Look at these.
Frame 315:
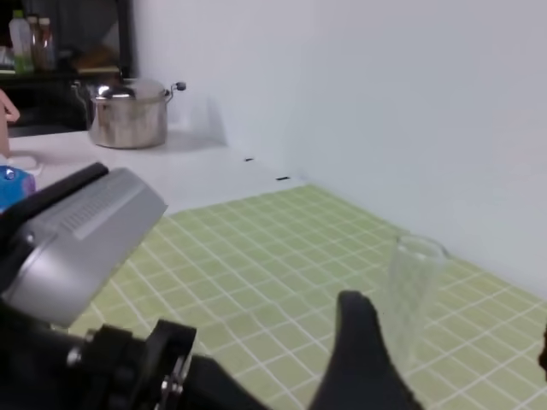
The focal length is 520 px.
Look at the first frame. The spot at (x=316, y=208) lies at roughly 98.3 cm from the camera.
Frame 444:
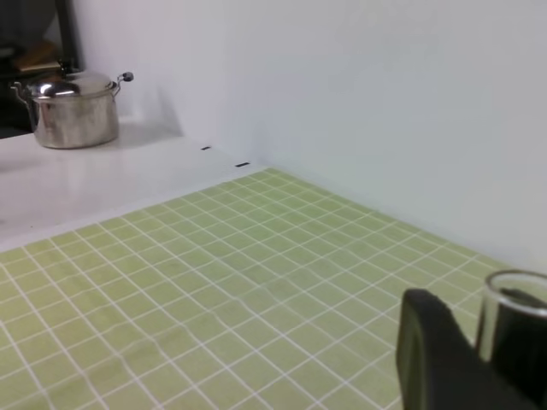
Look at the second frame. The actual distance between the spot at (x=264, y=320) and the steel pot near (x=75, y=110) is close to 83.4 cm.
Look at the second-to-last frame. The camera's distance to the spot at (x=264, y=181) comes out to 114.2 cm.
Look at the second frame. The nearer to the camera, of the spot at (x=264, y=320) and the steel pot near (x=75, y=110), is the spot at (x=264, y=320).
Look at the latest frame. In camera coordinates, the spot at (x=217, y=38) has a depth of 110.2 cm.
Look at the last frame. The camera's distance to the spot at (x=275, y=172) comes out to 104.9 cm.
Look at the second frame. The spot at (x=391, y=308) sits 63.1 cm from the camera.
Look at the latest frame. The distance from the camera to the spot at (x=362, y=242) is 78.2 cm.
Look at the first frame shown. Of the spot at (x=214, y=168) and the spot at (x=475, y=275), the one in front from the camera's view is the spot at (x=475, y=275).
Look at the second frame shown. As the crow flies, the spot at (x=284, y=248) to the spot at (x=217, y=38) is 55.7 cm.
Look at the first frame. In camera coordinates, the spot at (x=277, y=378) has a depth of 54.8 cm.
